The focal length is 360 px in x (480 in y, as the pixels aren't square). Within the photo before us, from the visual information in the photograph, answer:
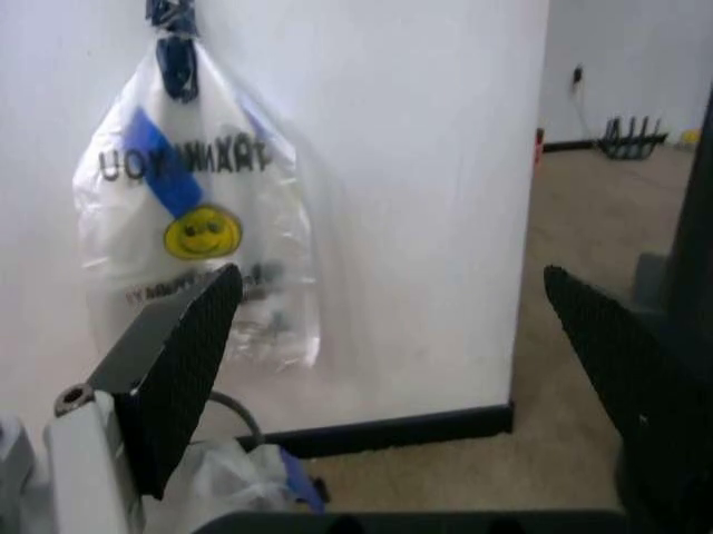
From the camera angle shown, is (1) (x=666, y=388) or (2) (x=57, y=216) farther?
(2) (x=57, y=216)

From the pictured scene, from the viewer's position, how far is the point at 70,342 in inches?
22.92

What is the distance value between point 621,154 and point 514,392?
2.285 meters

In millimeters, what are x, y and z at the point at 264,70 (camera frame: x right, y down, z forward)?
(-122, -205, 494)

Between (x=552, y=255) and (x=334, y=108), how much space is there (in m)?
1.100

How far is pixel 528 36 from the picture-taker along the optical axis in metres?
0.505

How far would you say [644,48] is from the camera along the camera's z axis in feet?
7.660

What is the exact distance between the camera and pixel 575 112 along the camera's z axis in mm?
2440

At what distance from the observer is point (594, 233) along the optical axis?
146.9cm

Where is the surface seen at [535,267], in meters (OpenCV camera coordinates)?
(0.622, -0.008, 1.241)

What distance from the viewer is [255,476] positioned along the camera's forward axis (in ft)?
1.054

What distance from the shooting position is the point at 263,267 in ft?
1.761

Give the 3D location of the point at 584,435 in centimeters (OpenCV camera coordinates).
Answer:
(44.3, 23.8, 69.3)

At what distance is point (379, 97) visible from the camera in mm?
514

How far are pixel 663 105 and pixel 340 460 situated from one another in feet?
9.704

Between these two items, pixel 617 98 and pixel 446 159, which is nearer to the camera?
pixel 446 159

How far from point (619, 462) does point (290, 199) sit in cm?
62.6

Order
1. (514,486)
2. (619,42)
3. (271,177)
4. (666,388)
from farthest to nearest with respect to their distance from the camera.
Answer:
1. (619,42)
2. (514,486)
3. (271,177)
4. (666,388)

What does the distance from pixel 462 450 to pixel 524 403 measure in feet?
0.597

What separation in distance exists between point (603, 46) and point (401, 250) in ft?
8.414

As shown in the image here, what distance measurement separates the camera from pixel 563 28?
2.300 metres

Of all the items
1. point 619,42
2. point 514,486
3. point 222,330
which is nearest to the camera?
point 222,330

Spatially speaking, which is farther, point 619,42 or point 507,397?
point 619,42
